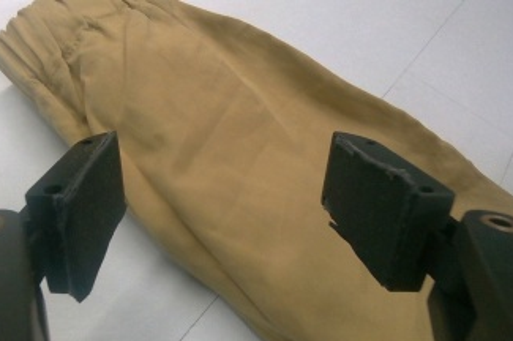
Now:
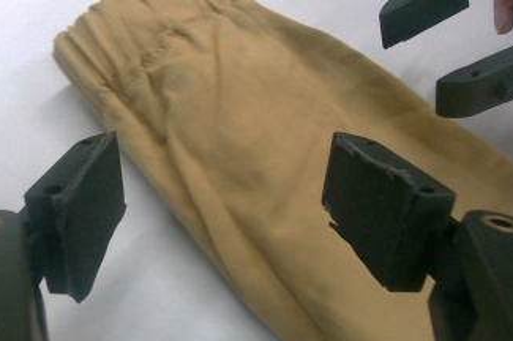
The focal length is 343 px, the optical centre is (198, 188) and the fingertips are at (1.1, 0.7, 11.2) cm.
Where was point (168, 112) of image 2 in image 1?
[84, 94]
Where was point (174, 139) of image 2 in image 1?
[91, 116]
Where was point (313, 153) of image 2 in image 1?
[220, 119]
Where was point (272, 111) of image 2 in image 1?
[177, 86]
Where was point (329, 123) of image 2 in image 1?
[238, 95]
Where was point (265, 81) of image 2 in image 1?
[170, 60]
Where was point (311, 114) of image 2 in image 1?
[218, 87]
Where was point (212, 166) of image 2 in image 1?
[124, 135]
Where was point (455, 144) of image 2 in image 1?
[363, 107]
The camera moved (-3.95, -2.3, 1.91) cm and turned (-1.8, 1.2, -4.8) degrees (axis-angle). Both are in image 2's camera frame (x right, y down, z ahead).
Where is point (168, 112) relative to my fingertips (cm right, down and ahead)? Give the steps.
Same point in image 1: (84, 94)
Lens distortion: small
Corrected for the turn = (84, 94) rotated by (1.8, -1.2, 4.8) degrees = (84, 72)
Shift in x = 84 - 168 = -84 px
Pixels from centre = 84 - 198 = -114 px
Depth = (focal length · move right - pixels from centre · move ahead) / shift = (343 · (-3.95) - (-114) · 1.91) / (-84) = (-1354.85 - (-217.74)) / (-84) = -1137.11 / (-84) = 13.5 cm
Right of the camera = (x - centre x) · depth / focal length = (168 - 198) · 13.5 / 343 = -1.2 cm
Down from the camera = (y - centre y) · depth / focal length = (112 - 188) · 13.5 / 343 = -3.0 cm
From the fingertips = (right, down, depth) - fingertips = (-1.2, -3.0, 13.5) - (1.1, 0.7, 11.2) = (-2.3, -3.7, 2.3) cm
Between the fingers? no
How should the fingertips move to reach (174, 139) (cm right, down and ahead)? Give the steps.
Same point in image 1: (91, 116)
Lens distortion: small
Corrected for the turn = (91, 116) rotated by (1.8, -1.2, 4.8) degrees = (89, 95)
Shift in x = 89 - 174 = -85 px
Pixels from centre = 89 - 198 = -109 px
Depth = (focal length · move right - pixels from centre · move ahead) / shift = (343 · (-3.95) - (-109) · 1.91) / (-85) = (-1354.85 - (-208.19)) / (-85) = -1146.66 / (-85) = 13.5 cm
Right of the camera = (x - centre x) · depth / focal length = (174 - 198) · 13.5 / 343 = -0.9 cm
Down from the camera = (y - centre y) · depth / focal length = (139 - 188) · 13.5 / 343 = -1.9 cm
From the fingertips = (right, down, depth) - fingertips = (-0.9, -1.9, 13.5) - (1.1, 0.7, 11.2) = (-2.0, -2.6, 2.3) cm
Between the fingers? no
